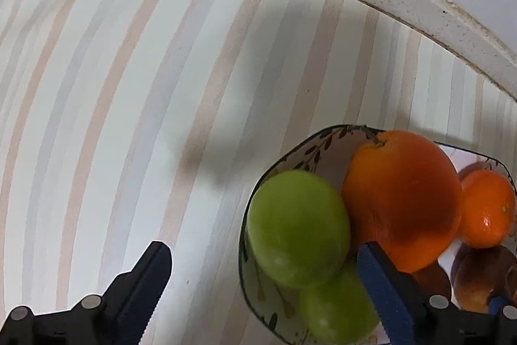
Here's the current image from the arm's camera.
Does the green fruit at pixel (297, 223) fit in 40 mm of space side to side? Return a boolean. false
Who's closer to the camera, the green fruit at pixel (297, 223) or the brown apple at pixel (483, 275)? the green fruit
